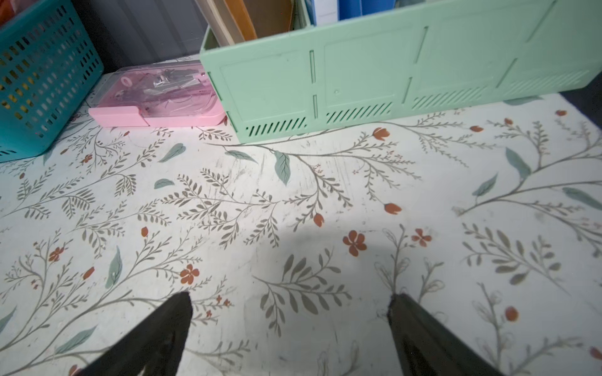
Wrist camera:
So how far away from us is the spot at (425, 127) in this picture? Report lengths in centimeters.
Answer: Around 19.5 cm.
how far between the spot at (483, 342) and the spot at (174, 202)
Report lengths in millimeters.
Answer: Around 246 mm.
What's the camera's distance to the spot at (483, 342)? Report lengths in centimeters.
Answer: Around 11.9 cm.
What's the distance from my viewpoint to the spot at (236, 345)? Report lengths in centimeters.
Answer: Around 13.6 cm.
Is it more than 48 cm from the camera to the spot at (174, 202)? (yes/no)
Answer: No.
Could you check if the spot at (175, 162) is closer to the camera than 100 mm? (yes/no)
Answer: No.
